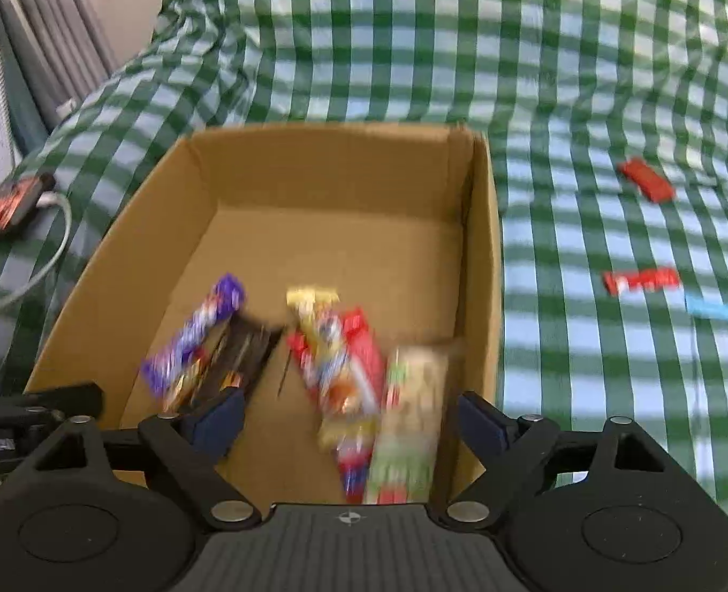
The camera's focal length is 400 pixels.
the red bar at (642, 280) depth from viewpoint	32.8 cm
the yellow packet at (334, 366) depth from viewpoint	25.4 cm
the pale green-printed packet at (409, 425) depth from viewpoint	22.5 cm
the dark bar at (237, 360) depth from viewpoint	28.6 cm
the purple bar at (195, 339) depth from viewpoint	29.1 cm
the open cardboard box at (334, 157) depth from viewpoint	33.3 cm
